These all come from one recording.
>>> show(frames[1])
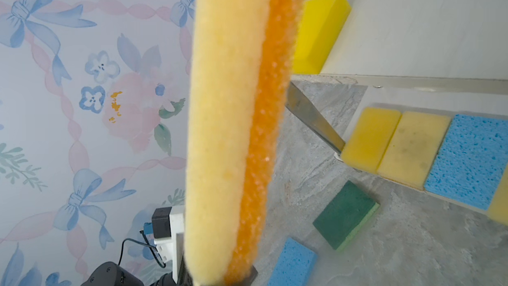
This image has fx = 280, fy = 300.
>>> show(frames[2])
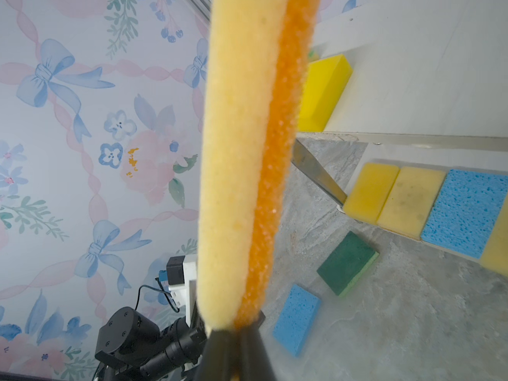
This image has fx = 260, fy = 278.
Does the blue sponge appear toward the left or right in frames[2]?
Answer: Right.
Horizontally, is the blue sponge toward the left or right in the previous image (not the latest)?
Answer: Right.
